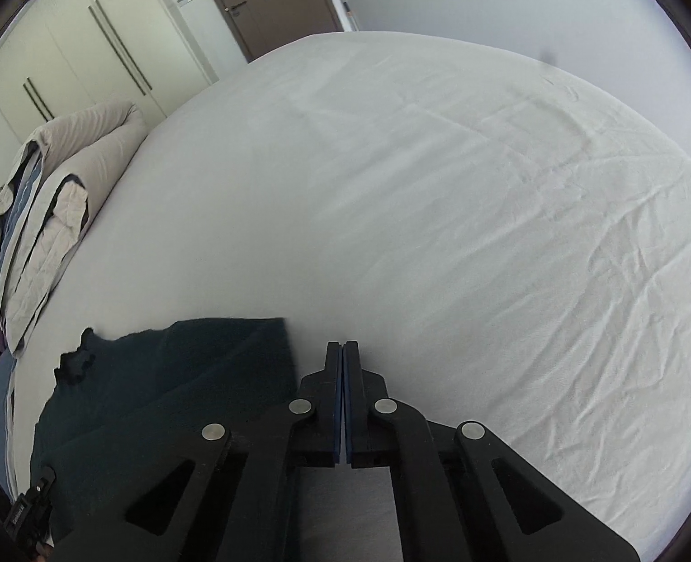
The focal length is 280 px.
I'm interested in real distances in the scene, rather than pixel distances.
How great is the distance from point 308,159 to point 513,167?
164 mm

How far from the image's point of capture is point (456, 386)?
10.2 cm

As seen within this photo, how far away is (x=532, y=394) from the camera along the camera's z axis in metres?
0.088

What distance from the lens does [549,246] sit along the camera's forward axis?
11.5cm

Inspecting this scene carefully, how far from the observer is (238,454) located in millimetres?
61

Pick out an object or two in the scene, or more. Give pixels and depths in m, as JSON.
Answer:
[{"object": "white bed sheet", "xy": [441, 213], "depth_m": 0.150}]

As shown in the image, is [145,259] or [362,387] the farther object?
[145,259]

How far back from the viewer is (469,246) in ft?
0.436

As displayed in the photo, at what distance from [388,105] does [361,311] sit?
0.215 meters

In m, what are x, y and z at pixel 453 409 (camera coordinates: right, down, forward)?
(0.043, 0.051, 0.098)

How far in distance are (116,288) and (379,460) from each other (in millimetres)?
334

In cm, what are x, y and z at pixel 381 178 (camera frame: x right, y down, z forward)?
(2.5, -7.0, 18.2)

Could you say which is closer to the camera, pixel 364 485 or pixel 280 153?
pixel 364 485

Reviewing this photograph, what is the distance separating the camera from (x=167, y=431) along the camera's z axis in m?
0.115

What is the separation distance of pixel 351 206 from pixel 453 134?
0.330 ft

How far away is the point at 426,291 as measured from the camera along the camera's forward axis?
0.424 feet

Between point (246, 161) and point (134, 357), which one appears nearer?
point (134, 357)

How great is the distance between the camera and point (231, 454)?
0.061 metres
